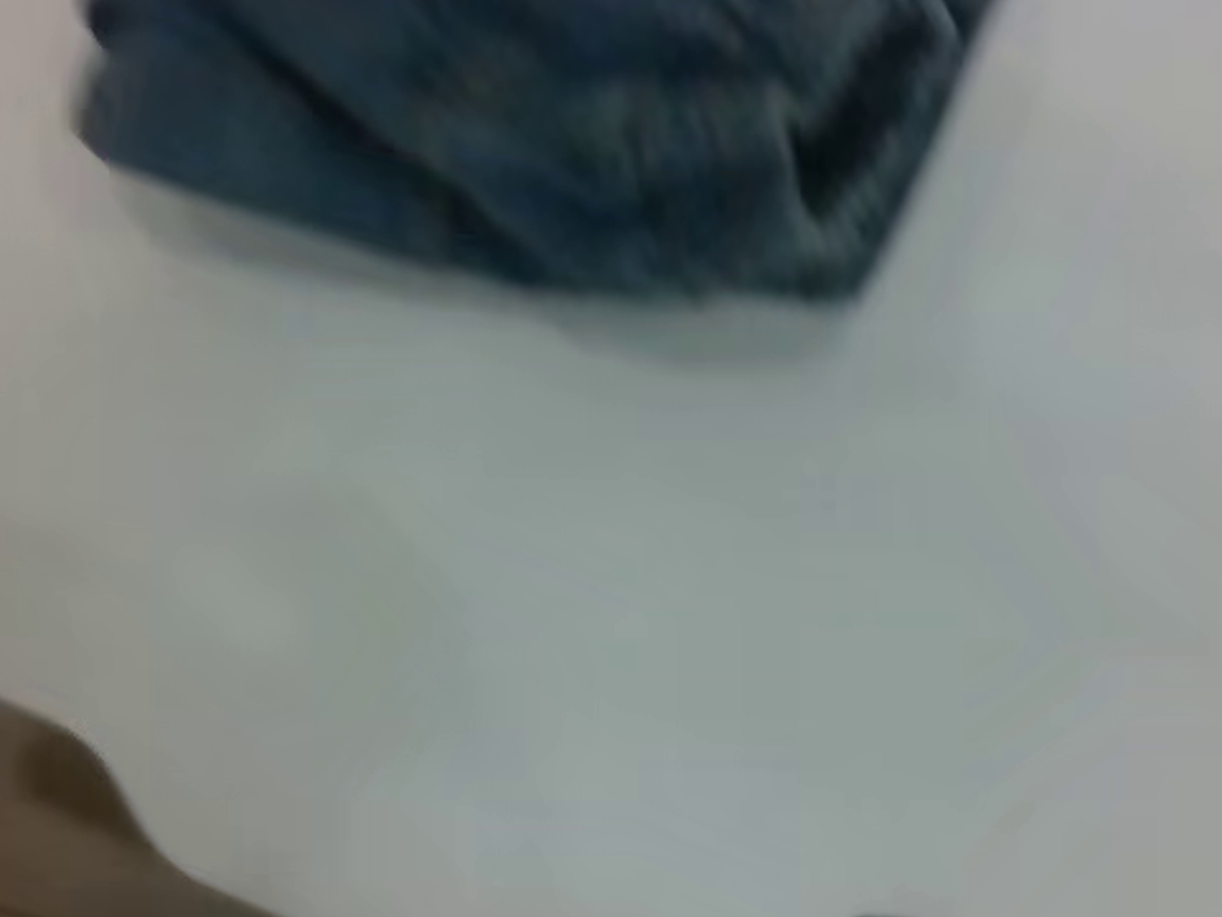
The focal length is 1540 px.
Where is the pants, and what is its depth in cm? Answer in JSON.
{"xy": [539, 118], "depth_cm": 42.3}
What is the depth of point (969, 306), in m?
0.47
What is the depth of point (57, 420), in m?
0.47
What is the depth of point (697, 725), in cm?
43.5
